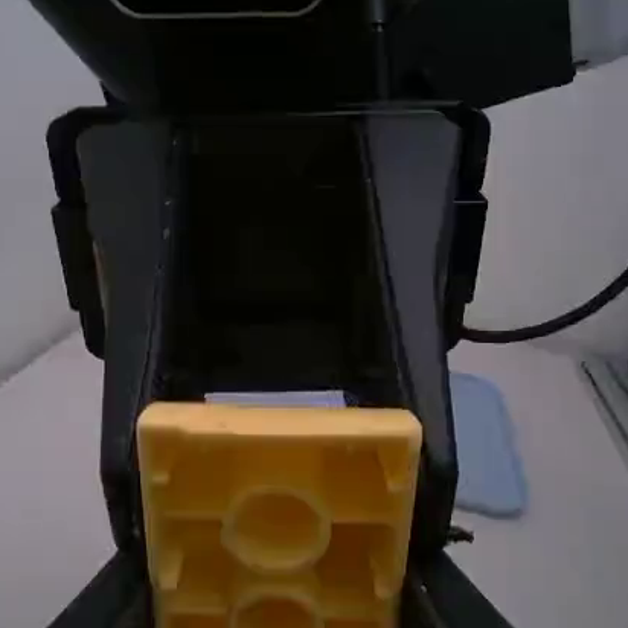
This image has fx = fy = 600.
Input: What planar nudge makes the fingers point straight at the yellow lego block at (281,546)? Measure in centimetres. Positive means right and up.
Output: 0.0, 1.8
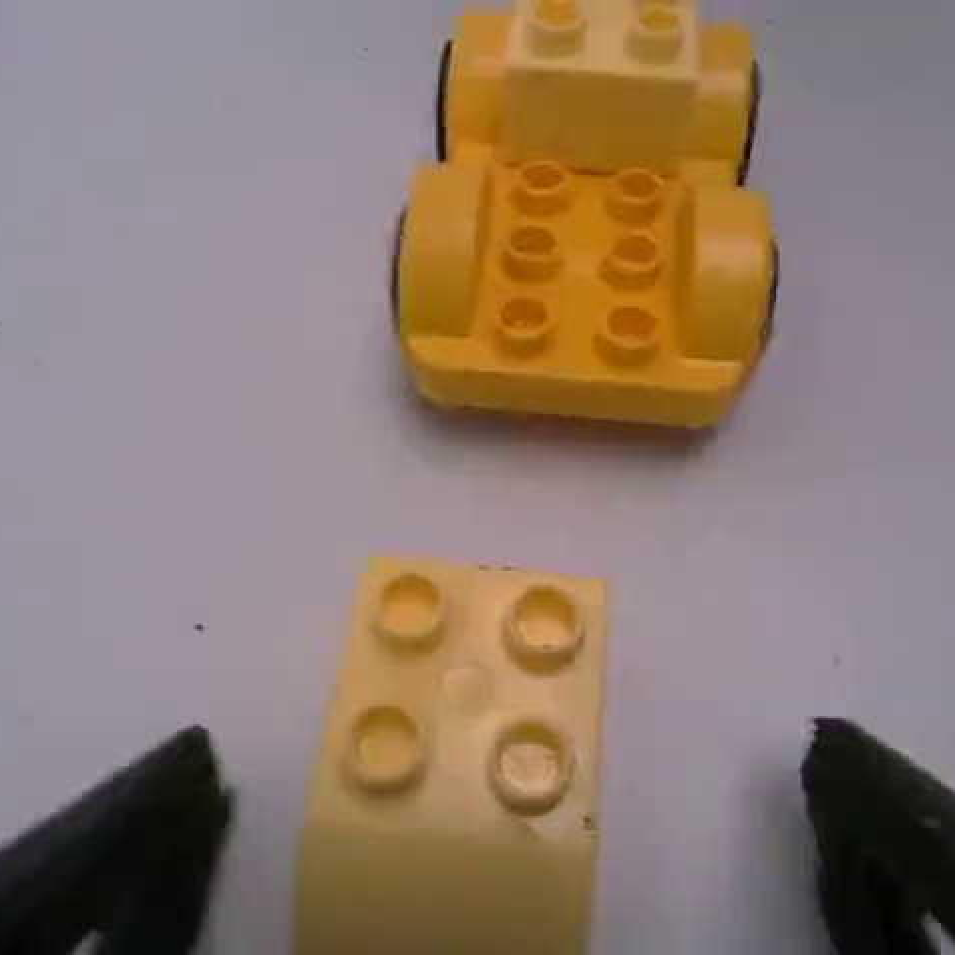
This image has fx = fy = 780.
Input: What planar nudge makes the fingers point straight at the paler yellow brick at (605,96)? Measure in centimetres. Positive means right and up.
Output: 1.5, 7.4
